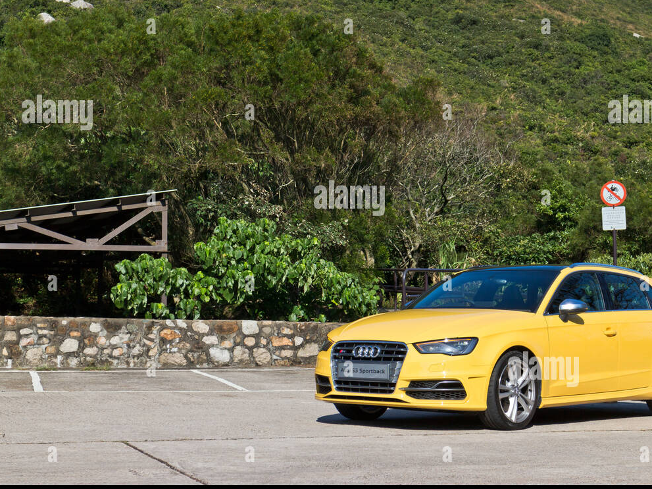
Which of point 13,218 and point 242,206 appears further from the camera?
point 242,206

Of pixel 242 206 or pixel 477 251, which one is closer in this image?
pixel 242 206

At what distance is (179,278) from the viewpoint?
56.4 ft

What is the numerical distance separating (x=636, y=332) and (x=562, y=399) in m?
1.33

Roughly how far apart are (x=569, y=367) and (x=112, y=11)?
64.0 feet

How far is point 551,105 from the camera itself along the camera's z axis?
5592 centimetres

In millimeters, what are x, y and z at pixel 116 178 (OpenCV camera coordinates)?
(-5011, -1578, 23215)

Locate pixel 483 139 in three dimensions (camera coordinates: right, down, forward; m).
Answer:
(6.08, -4.05, 36.93)

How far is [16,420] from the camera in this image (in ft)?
29.7

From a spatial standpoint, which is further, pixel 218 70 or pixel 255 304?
pixel 218 70

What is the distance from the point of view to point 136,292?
16.9 metres

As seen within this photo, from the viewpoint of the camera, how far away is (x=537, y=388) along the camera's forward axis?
872cm

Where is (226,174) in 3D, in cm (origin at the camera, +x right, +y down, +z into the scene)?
(-229, -162, 2224)

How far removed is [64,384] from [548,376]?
6885 mm

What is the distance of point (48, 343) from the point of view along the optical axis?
50.7 ft

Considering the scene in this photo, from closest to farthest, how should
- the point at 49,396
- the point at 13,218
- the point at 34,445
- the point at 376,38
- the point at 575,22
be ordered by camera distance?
the point at 34,445 < the point at 49,396 < the point at 13,218 < the point at 376,38 < the point at 575,22

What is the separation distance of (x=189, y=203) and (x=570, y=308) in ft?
49.0

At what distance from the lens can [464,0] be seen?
72232 millimetres

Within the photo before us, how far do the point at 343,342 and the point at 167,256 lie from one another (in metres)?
12.5

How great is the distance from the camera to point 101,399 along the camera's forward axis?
11135 millimetres

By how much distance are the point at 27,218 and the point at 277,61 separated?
23.7 feet

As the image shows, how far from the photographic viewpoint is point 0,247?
1718 cm
